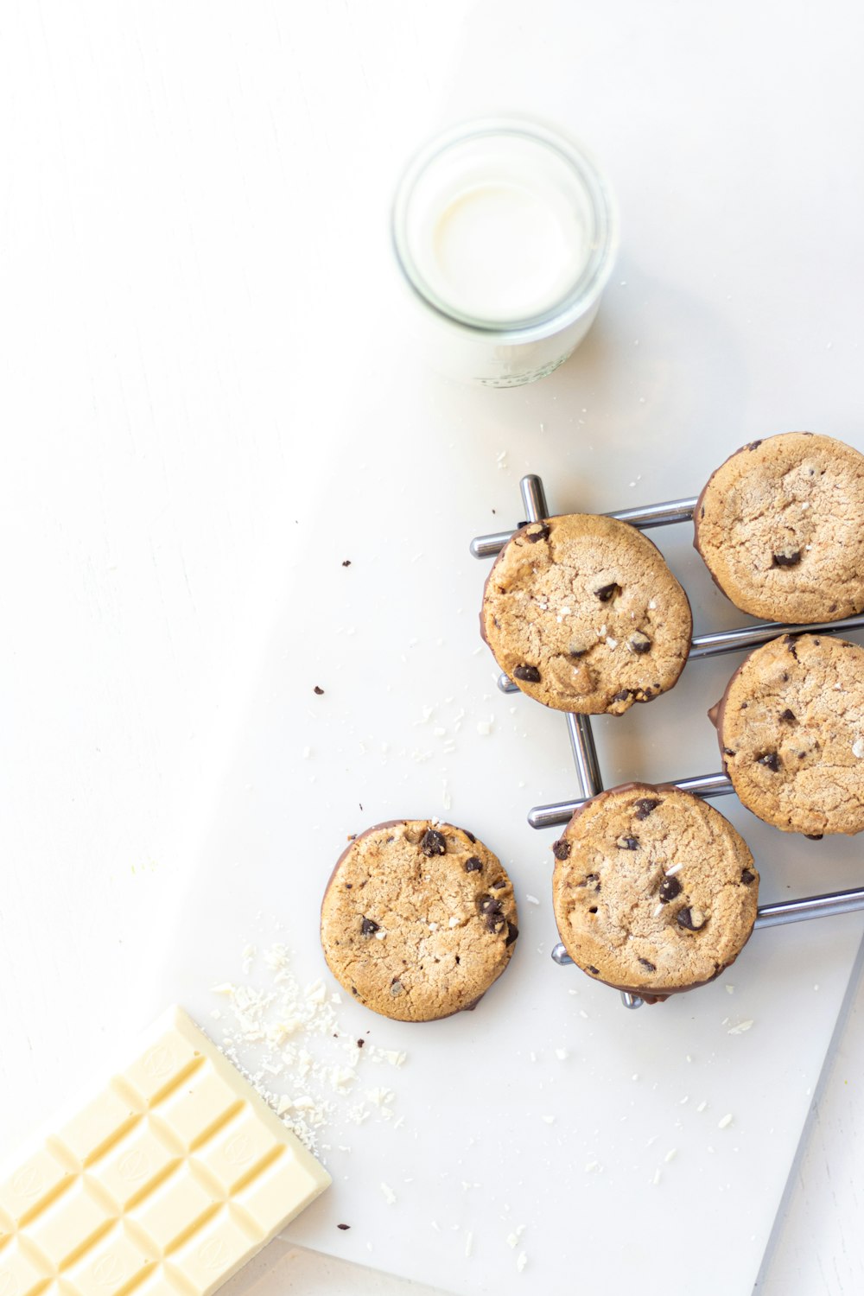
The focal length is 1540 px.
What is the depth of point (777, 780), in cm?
44.3
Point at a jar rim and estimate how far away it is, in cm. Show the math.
Pixel: (591, 264)
Opposite edges: (415, 153), (601, 288)
Apparent size = sqrt((601 - 415)^2 + (288 - 153)^2) = 230 px
Actual size: about 6.3 cm
Depth = focal length * actual size / apparent size = 1540 * 6.3 / 230 = 42.2 cm
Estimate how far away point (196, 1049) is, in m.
0.46
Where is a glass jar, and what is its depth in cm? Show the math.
Pixel: (504, 249)
Opposite edges: (501, 386), (504, 119)
Apparent size = sqrt((504 - 501)^2 + (386 - 119)^2) = 267 px
Actual size: about 7.3 cm
Depth = focal length * actual size / apparent size = 1540 * 7.3 / 267 = 42.1 cm
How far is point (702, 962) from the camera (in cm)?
44.2
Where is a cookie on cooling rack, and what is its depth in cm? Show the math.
Pixel: (653, 889)
Opposite edges: (601, 793), (702, 982)
Apparent size = sqrt((702 - 601)^2 + (982 - 793)^2) = 214 px
Actual size: about 6.2 cm
Depth = focal length * actual size / apparent size = 1540 * 6.2 / 214 = 44.6 cm
